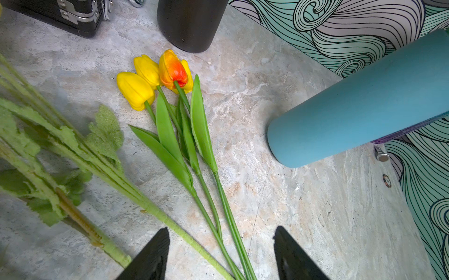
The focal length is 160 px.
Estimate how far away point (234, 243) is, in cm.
21.6
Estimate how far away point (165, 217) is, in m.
0.18
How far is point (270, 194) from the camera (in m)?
0.27
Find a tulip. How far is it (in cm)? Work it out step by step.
Position in the image: (136, 89)
Edges: (124, 96), (146, 81)
Apparent size = √((146 - 124)² + (96 - 81)²) = 27 px
True size ≈ 3.1 cm
Depth = focal length · true size / apparent size = 160 · 3.1 / 27 = 18.4 cm
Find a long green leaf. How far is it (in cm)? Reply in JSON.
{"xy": [200, 129], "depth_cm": 21.0}
